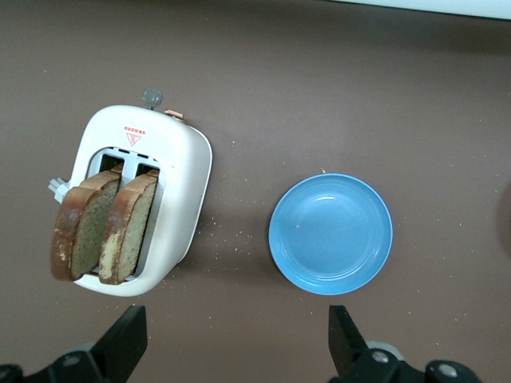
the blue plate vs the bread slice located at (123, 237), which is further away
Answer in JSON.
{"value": "blue plate"}
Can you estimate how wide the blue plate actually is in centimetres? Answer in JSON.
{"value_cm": 19.7}
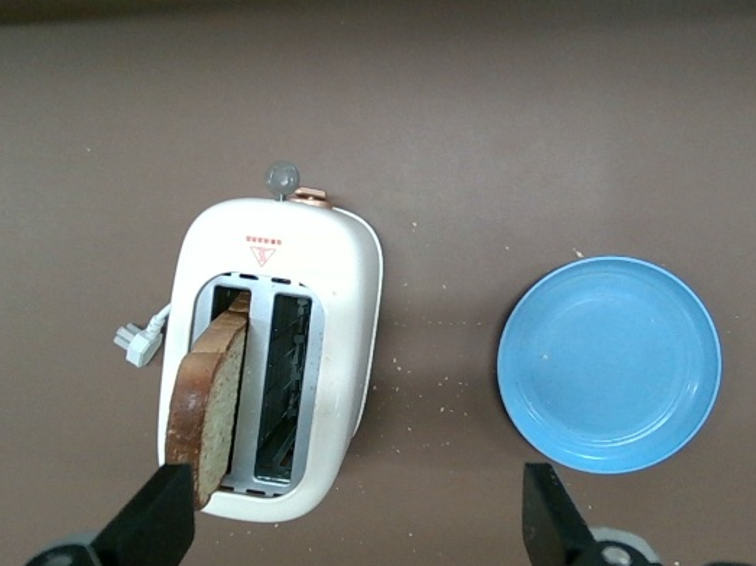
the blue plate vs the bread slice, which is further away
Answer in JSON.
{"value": "blue plate"}
